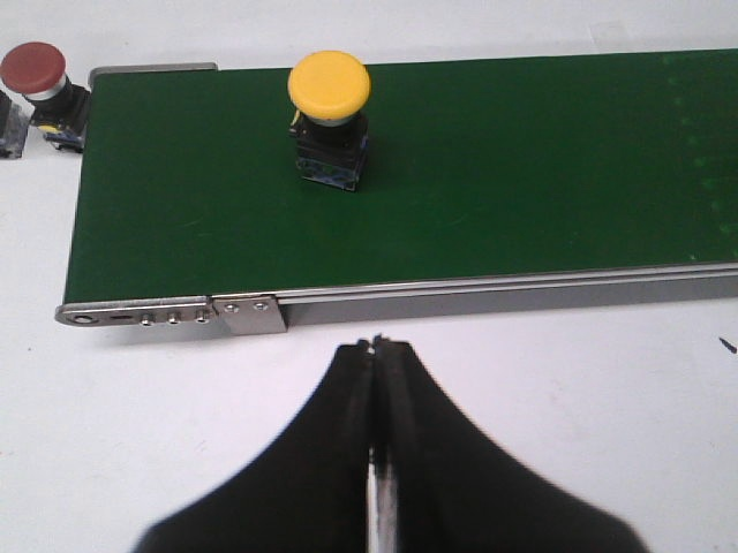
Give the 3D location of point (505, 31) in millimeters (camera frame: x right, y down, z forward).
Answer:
(111, -180, 468)

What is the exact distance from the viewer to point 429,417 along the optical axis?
0.278 feet

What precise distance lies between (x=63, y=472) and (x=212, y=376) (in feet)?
0.315

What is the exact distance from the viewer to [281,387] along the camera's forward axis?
13.80 inches

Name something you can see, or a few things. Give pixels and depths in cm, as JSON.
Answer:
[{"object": "yellow button", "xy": [328, 115], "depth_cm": 25.9}]

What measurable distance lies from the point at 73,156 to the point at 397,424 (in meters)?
0.403

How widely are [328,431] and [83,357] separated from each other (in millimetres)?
323

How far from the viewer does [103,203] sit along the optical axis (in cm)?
32.0

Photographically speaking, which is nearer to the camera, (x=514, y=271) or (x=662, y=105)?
(x=514, y=271)

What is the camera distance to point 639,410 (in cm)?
35.0

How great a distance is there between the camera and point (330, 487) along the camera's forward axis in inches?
2.59

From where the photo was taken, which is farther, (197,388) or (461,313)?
(461,313)

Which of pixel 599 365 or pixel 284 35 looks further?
pixel 284 35

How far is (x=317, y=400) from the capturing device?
94mm

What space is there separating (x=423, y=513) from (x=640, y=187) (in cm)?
31.4

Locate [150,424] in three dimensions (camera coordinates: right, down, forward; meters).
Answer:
(-0.131, 0.104, 0.339)

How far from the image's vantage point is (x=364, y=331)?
1.202ft

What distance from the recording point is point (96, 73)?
1.164ft
